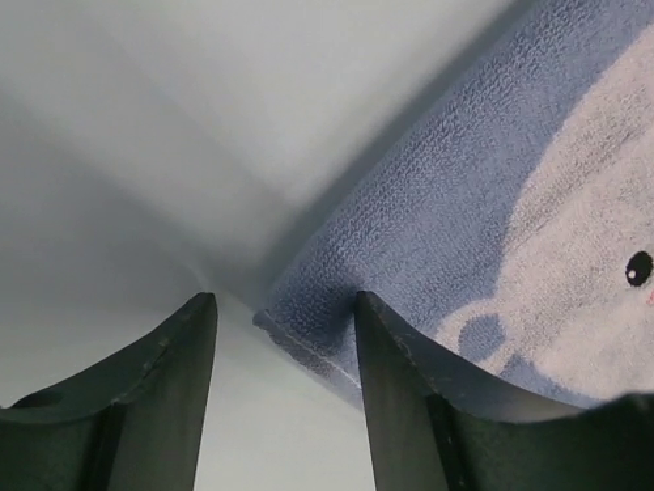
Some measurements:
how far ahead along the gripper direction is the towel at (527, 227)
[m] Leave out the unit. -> 0.031
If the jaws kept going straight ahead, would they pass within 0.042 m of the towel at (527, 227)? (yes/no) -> No
